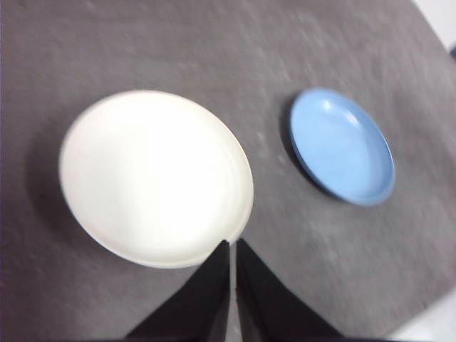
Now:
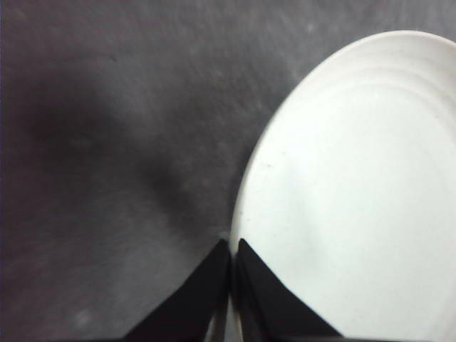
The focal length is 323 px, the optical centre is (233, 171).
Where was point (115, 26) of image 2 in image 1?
[201, 12]
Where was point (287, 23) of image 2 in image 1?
[303, 35]
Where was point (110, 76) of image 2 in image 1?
[198, 36]
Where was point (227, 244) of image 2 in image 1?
on the gripper
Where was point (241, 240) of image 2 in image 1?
on the gripper
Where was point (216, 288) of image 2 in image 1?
on the gripper
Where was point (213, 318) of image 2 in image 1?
on the gripper
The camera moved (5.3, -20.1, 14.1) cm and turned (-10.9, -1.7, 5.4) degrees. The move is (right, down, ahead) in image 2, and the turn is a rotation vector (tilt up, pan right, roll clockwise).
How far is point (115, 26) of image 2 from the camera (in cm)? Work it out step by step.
In image 1: (201, 12)
Lens distortion: small
Without the rotation = (201, 12) rotated by (10.9, 1.7, -5.4) degrees = (188, -69)
Parallax in y = -69 - 26 = -95 px
Pixels from centre = -69 - 171 = -240 px
Depth = (focal length * move down - pixels from centre * move ahead) / parallax = (323 * (-20.1) - (-240) * 14.1) / (-95) = (-6492.3 - (-3384)) / (-95) = -3108.3 / (-95) = 32.7 cm
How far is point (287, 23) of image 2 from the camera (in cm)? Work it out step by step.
In image 1: (303, 35)
Lens distortion: small
Without the rotation = (303, 35) rotated by (10.9, 1.7, -5.4) degrees = (304, -53)
Parallax in y = -53 - 23 = -76 px
Pixels from centre = -53 - 171 = -224 px
Depth = (focal length * move down - pixels from centre * move ahead) / parallax = (323 * (-20.1) - (-224) * 14.1) / (-76) = (-6492.3 - (-3158.4)) / (-76) = -3333.9 / (-76) = 43.9 cm
